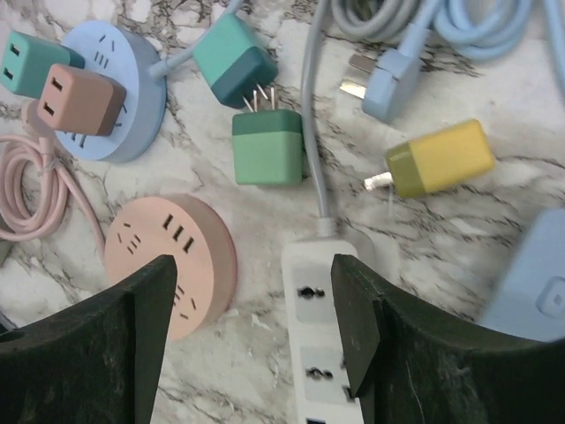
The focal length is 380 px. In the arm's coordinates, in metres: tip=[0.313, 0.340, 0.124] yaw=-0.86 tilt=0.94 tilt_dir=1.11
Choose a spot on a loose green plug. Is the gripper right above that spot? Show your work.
Loose green plug: at (267, 146)
Spot straight below the gripper: (324, 241)
Gap right in the picture ≈ -0.038 m
Gap up in the picture ≈ 0.057 m
Picture right, in the arm's axes = (cos(yaw), sin(yaw)) = (cos(-0.86), sin(-0.86)) = (0.652, -0.758)
Picture up, in the arm's axes = (-sin(yaw), cos(yaw)) = (0.758, 0.652)
Move = gap right · picture right + gap up · picture up = -0.038 · (0.652, -0.758) + 0.057 · (0.758, 0.652) = (0.018, 0.066) m
Target = tip + move = (0.313, 0.340) + (0.018, 0.066) = (0.331, 0.406) m
Distance to move = √(0.018² + 0.066²) = 0.068 m
Lined up (within 0.02 m)? 0.068 ≥ 0.02, so no
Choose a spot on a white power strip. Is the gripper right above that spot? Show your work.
White power strip: at (314, 353)
Spot straight below the gripper: (324, 241)
Gap right in the picture ≈ -0.007 m
Gap up in the picture ≈ -0.068 m
Picture right, in the arm's axes = (cos(yaw), sin(yaw)) = (cos(-0.86), sin(-0.86)) = (0.652, -0.758)
Picture up, in the arm's axes = (-sin(yaw), cos(yaw)) = (0.758, 0.652)
Move = gap right · picture right + gap up · picture up = -0.007 · (0.652, -0.758) + (-0.068) · (0.758, 0.652) = (-0.056, -0.039) m
Target = tip + move = (0.313, 0.340) + (-0.056, -0.039) = (0.257, 0.301) m
Distance to move = √((-0.056)² + (-0.039)²) = 0.068 m
Lined up (within 0.02 m)? 0.068 ≥ 0.02, so no
